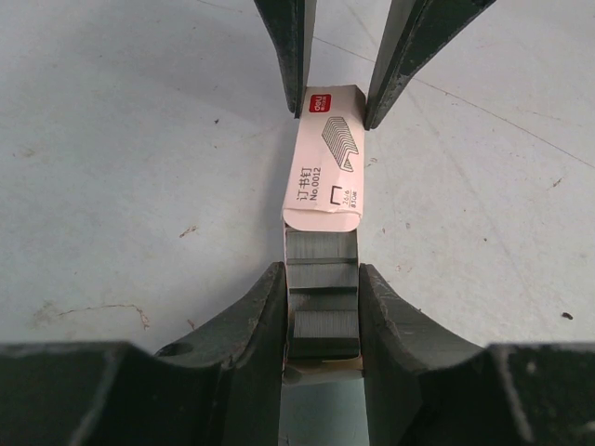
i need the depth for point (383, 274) About 157 millimeters from the camera.
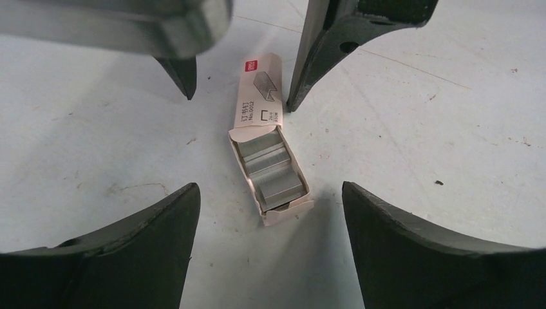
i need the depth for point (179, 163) About 177 millimeters from the camera.
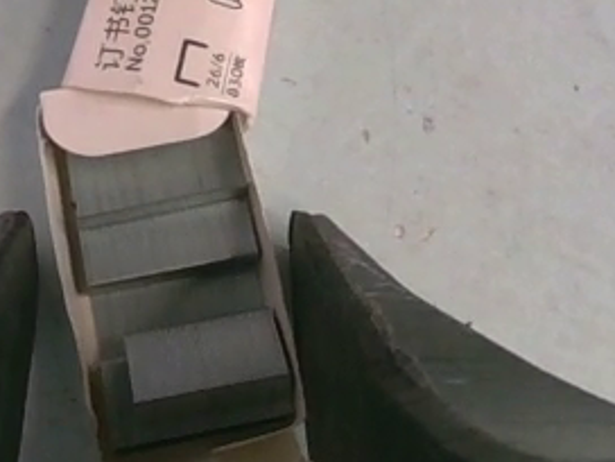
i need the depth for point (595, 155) About 169 millimeters from the camera.
